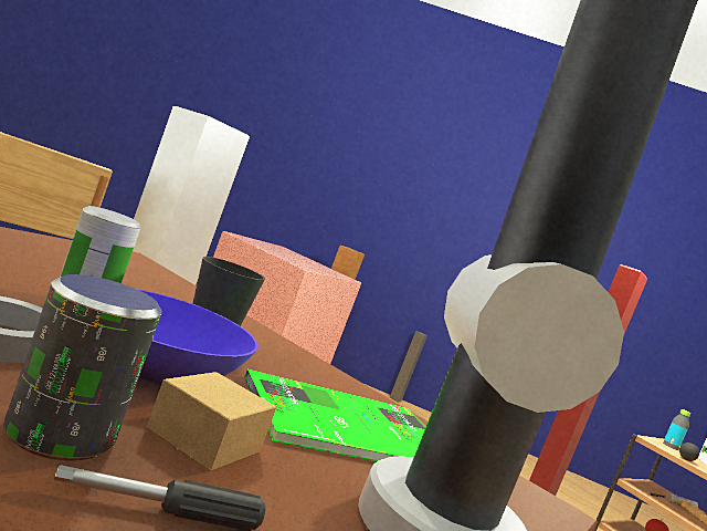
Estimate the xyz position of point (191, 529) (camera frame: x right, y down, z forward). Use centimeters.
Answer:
(-10.2, 16.6, 35.8)

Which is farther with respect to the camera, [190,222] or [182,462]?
[190,222]

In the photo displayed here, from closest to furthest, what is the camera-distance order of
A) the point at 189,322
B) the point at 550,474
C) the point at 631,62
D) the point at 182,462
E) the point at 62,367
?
the point at 62,367
the point at 631,62
the point at 182,462
the point at 189,322
the point at 550,474

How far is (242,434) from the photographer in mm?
456

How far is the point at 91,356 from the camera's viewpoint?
0.366m

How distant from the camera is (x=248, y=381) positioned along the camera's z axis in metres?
0.657

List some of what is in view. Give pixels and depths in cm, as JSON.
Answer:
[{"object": "can", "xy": [81, 367], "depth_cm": 36.6}, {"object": "box", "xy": [210, 418], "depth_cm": 43.8}, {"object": "book", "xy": [336, 419], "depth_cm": 61.4}]

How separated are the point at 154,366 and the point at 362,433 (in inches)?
8.93

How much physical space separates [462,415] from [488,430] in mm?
22

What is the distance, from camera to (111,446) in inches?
15.90

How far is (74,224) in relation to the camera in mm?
2128

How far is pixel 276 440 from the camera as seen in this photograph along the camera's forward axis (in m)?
0.529

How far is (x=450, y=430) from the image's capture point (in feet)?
1.412

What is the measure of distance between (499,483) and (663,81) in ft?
1.035

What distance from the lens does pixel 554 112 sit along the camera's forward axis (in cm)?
42.2

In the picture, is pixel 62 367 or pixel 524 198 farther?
pixel 524 198

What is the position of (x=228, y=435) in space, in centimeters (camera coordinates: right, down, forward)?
(-9.6, 13.0, 43.7)

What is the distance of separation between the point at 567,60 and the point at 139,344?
14.54 inches
